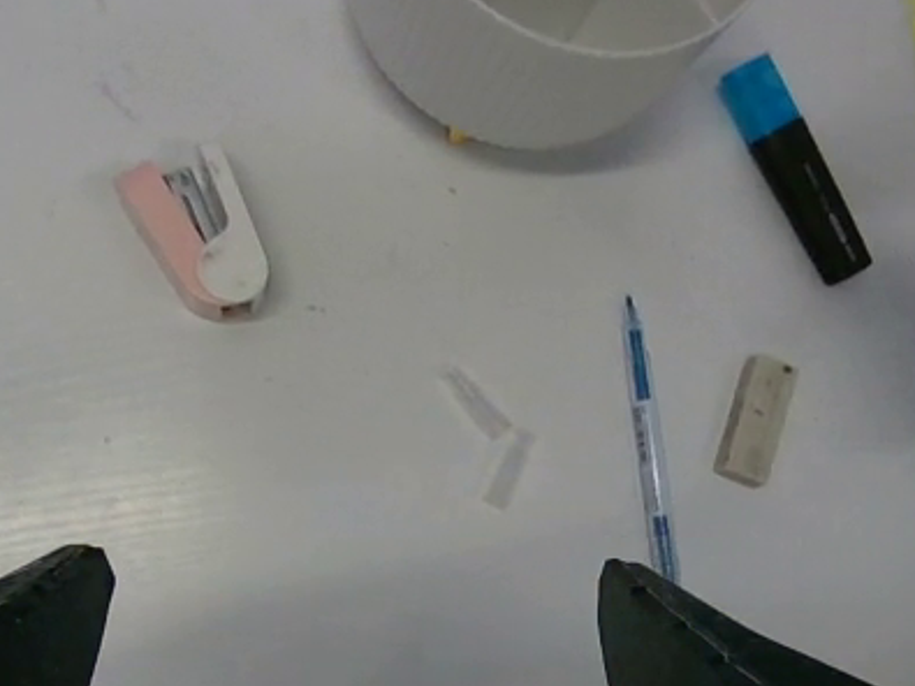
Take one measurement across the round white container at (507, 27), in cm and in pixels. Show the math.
True size: about 12.9 cm
Endpoints: (360, 27), (721, 27)
Size in pixels = 721 - 360 = 361 px
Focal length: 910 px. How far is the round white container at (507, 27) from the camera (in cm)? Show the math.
Depth = focal length * true size / size in pixels = 910 * 12.9 / 361 = 32.5 cm
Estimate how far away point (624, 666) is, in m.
0.135
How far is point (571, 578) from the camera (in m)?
0.368
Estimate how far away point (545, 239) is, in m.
0.381
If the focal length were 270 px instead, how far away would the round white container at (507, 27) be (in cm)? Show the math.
Depth = focal length * true size / size in pixels = 270 * 12.9 / 361 = 9.6 cm
